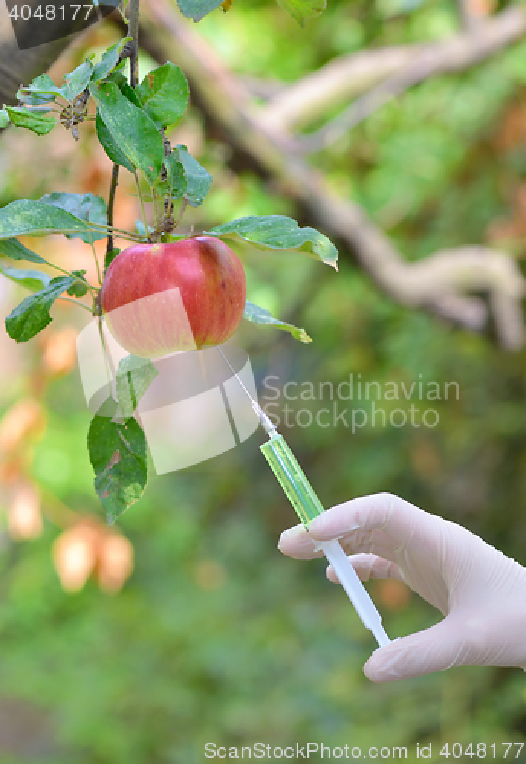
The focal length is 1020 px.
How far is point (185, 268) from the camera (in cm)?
46.5
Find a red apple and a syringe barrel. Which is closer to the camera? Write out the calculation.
Red apple: pixel (164, 312), depth ≈ 47.0 cm
Syringe barrel: pixel (292, 479), depth ≈ 57.3 cm
Compare the depths: 47.0 < 57.3
Closer to the camera: red apple
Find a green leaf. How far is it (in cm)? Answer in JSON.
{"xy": [280, 236], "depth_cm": 45.1}
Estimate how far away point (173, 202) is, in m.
0.462
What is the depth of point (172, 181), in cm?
45.9
